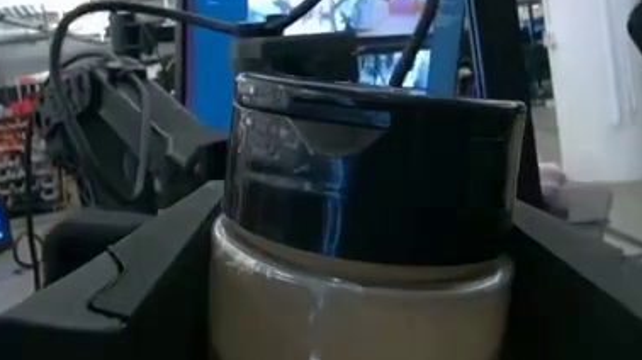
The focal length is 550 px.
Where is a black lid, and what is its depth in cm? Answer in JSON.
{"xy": [371, 174], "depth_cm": 7.2}
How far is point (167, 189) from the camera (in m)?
0.351
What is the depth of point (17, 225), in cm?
492.5
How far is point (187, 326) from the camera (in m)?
0.078
